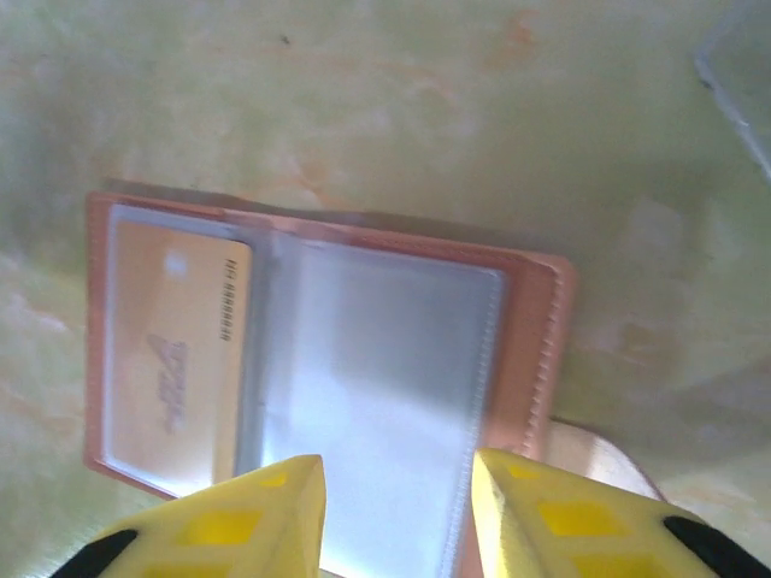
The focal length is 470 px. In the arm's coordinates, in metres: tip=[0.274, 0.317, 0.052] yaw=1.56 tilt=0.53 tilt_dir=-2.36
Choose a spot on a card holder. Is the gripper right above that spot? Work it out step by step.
Card holder: pixel (530, 351)
Spot straight below the gripper: (448, 414)
Gap right in the image ≈ 0.021 m
Gap up in the image ≈ 0.018 m
Image right, in the arm's axes = (cos(yaw), sin(yaw)) = (cos(1.56), sin(1.56)) = (0.011, 1.000)
Image up, in the arm's axes = (-sin(yaw), cos(yaw)) = (-1.000, 0.011)
Move = gap right · image right + gap up · image up = 0.021 · (0.011, 1.000) + 0.018 · (-1.000, 0.011) = (-0.018, 0.021) m
New position = tip + move = (0.274, 0.317) + (-0.018, 0.021) = (0.256, 0.338) m
Distance to move = √((-0.018)² + 0.021²) = 0.028 m
Lined up (within 0.02 m)? 0.028 ≥ 0.02, so no
